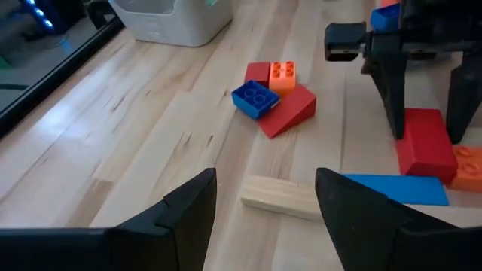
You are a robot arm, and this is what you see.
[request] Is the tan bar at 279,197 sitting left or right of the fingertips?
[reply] From what I can see, right.
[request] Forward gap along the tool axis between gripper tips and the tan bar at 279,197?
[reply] 7.6 centimetres more.
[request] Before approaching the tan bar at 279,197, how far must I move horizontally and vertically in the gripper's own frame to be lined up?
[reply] Go 1.9 centimetres right and 6.0 centimetres down.
